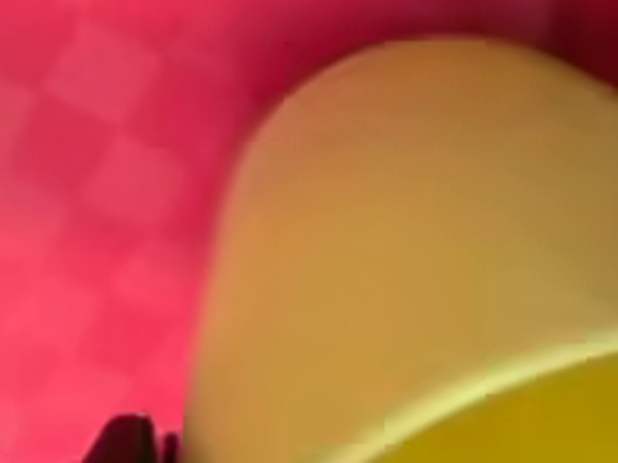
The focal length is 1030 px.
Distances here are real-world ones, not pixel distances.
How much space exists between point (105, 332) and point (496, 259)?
9.2 centimetres

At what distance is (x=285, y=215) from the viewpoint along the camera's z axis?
0.102 meters

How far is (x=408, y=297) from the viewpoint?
0.251 ft

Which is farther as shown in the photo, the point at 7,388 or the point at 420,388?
the point at 7,388

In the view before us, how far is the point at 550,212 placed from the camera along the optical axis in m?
0.081

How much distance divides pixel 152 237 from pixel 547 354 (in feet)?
0.301

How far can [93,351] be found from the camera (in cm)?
15.7

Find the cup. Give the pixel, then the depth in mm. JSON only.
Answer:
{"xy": [597, 388], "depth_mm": 133}

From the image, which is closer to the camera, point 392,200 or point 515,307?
point 515,307

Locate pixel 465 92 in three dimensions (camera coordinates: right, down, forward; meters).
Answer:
(0.017, -0.015, 0.114)

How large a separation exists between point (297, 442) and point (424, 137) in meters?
0.041

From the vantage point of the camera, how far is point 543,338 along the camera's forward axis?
66 millimetres

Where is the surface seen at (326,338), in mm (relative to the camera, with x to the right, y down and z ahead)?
(1, 8, 78)

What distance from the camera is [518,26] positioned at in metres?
0.144

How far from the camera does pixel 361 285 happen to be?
81mm

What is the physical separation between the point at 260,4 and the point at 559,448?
0.067m

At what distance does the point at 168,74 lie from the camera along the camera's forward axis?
13.4 centimetres
